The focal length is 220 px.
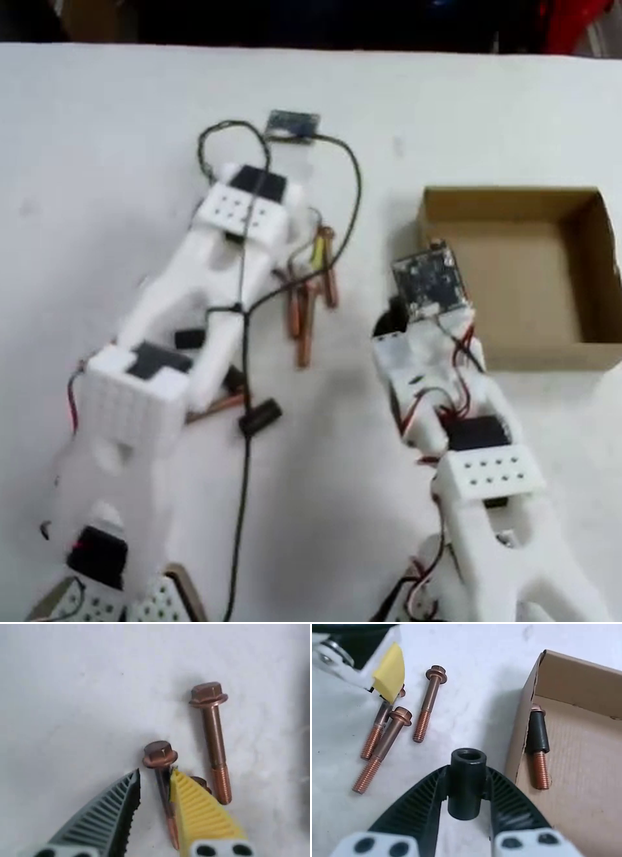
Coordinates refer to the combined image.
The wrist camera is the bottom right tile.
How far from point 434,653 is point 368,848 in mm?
216

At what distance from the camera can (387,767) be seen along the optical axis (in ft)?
0.596

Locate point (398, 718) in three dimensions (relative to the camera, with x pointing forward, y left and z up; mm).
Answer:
(188, 62, 19)

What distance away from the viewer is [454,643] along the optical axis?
25.4 centimetres

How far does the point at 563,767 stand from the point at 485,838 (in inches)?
3.73

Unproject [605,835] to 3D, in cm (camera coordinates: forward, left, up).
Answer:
(18.0, -11.1, -7.8)

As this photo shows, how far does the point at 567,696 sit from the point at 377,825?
7.79 inches

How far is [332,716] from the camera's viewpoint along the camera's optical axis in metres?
0.192

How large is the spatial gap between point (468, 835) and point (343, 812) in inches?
3.74

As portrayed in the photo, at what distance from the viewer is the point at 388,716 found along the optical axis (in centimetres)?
19.5

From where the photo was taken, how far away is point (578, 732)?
218mm

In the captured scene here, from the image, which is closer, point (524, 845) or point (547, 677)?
point (524, 845)

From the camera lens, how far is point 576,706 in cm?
22.6

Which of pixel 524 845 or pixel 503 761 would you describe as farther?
pixel 503 761

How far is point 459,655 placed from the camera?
24.7 centimetres

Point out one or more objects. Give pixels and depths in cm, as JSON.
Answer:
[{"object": "cardboard box", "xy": [573, 677], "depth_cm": 19.2}, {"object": "bolts", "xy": [427, 704], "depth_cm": 20.2}, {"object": "upright black sleeve", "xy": [467, 782], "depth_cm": 11.8}]

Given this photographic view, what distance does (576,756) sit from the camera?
207 millimetres

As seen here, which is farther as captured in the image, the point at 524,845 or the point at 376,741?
the point at 376,741
